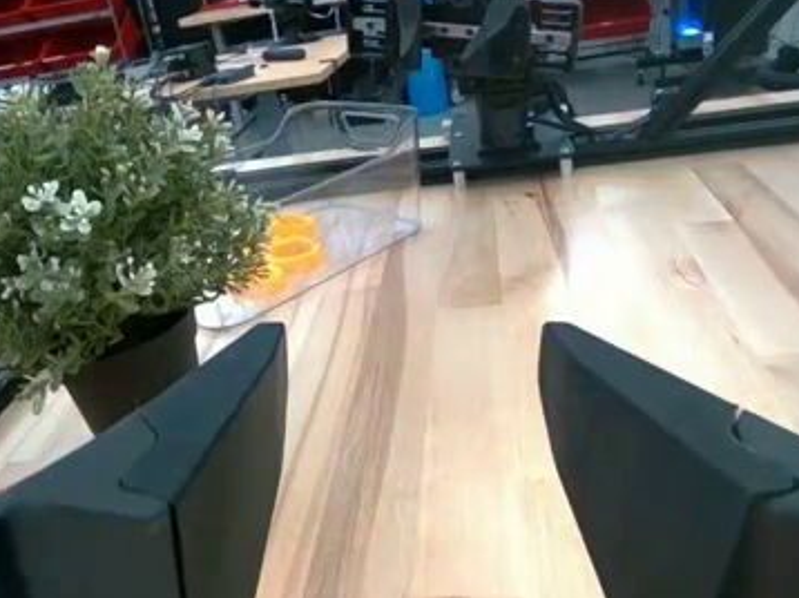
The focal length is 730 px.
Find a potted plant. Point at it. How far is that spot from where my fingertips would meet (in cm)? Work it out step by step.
Where the fingertips would meet: at (419, 359), depth ≈ 11.0 cm
Potted plant: at (74, 219), depth ≈ 31.2 cm
Ahead = object depth − fingertip depth = 31.2 − 11.0 = 20.2 cm
Right of the fingertips ≈ -13.0 cm
Down from the fingertips ≈ -2.5 cm
Distance = √(ahead² + right² + down²) = √(20.2² + (-13.0)² + (-2.5)²) = 24.2 cm
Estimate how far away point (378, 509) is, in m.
0.35
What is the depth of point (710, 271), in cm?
50.7
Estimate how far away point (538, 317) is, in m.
0.49
